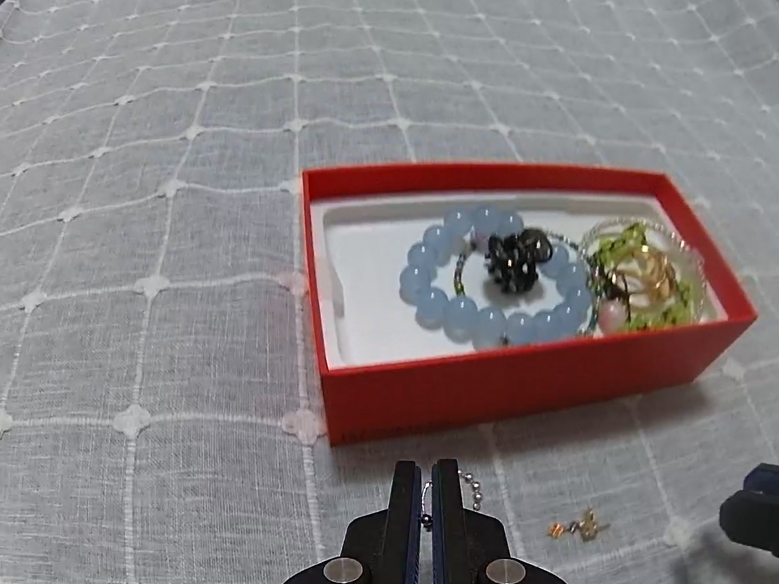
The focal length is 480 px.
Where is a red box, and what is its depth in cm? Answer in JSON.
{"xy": [379, 399], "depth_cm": 15.2}
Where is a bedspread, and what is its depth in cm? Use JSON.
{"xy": [120, 101], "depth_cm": 29.6}
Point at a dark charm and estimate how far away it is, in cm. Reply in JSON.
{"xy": [513, 257], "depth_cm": 17.6}
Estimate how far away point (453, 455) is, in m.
0.18
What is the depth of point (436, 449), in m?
0.18
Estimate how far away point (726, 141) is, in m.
0.39
